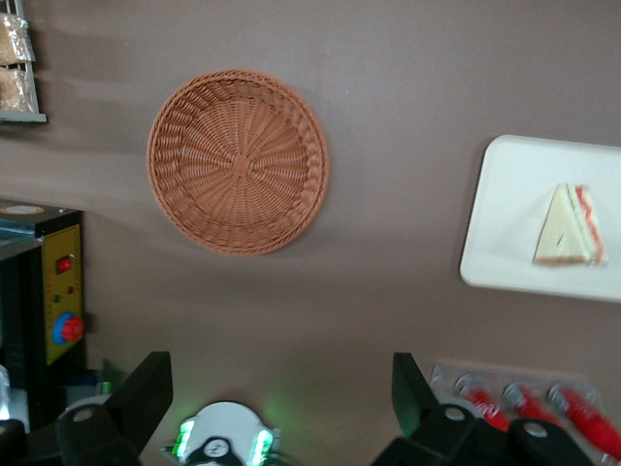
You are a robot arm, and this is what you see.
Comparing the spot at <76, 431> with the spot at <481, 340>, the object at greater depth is the spot at <481, 340>.
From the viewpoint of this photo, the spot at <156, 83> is 62.2 centimetres away.
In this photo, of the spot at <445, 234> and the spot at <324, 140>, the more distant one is the spot at <445, 234>.
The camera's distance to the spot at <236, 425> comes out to 72.0 centimetres.
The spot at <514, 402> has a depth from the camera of 70.6 centimetres.
